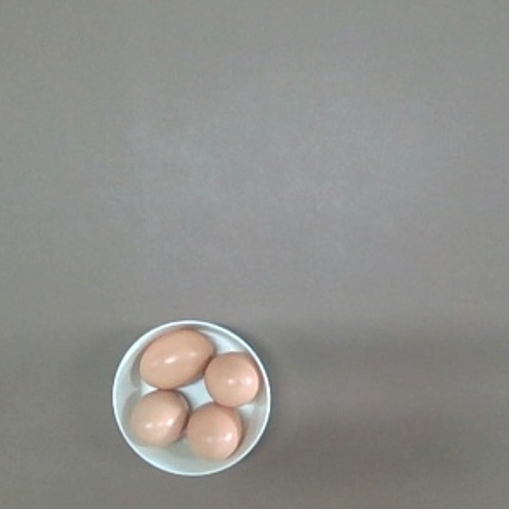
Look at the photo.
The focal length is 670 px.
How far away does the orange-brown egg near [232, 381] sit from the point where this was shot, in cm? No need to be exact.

50 cm

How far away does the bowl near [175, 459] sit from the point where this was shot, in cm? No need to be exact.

51 cm

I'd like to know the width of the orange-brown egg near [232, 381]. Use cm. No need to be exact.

4 cm

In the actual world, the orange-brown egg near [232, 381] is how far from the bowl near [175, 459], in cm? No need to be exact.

8 cm

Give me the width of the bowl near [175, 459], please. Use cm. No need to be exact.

12 cm

